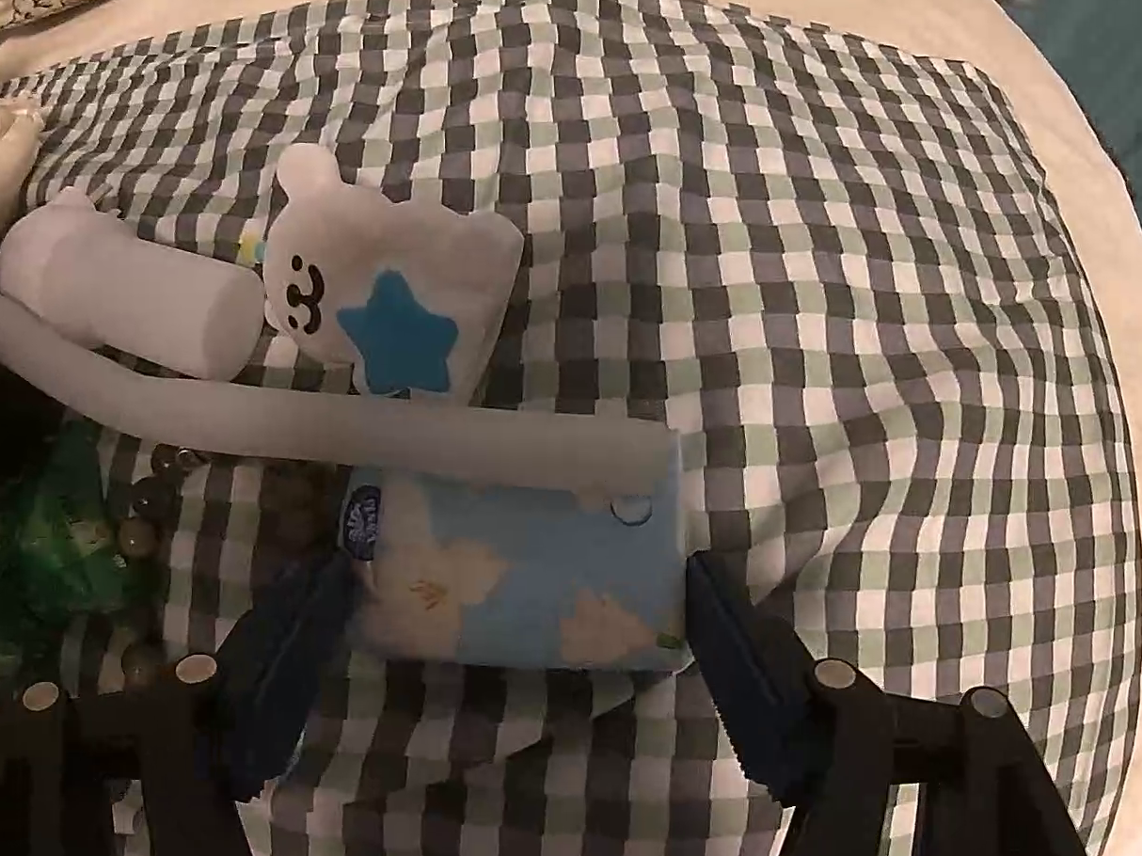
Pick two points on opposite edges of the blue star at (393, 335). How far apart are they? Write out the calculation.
True size ≈ 2.5 cm
Edges: (366, 304), (444, 392)
Size in pixels = √((444 - 366)² + (392 - 304)²) = 118 px
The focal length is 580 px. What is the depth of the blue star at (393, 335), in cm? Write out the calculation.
Depth = focal length × true size / size in pixels = 580 × 2.5 / 118 = 12.3 cm
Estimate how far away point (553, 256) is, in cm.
15.3
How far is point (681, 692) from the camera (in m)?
0.115
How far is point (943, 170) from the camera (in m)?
0.157
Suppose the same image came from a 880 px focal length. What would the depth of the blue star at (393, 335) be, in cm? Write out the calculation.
Depth = focal length × true size / size in pixels = 880 × 2.5 / 118 = 18.6 cm
